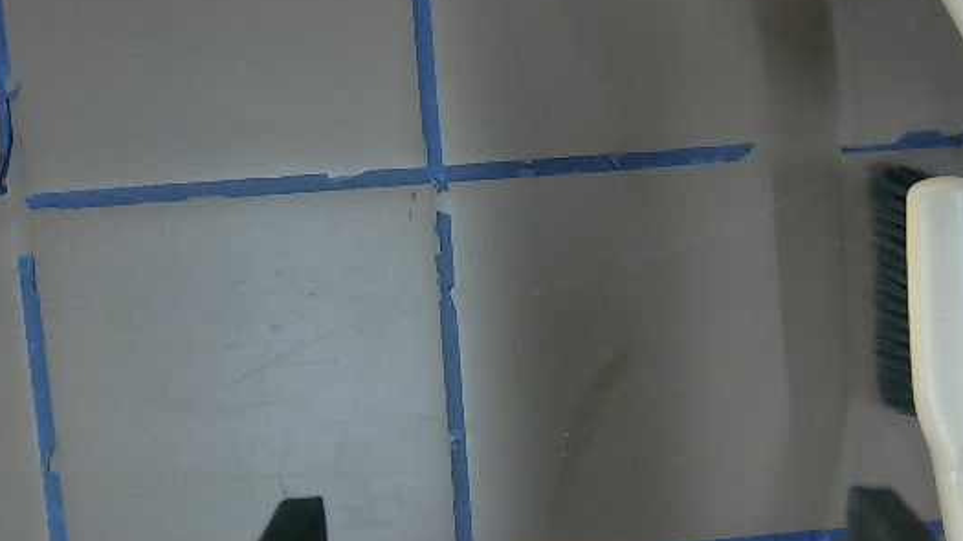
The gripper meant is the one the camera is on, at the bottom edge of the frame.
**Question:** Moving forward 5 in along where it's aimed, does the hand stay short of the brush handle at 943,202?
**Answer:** Yep

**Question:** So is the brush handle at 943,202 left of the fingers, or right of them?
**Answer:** Pretty sure it's right.

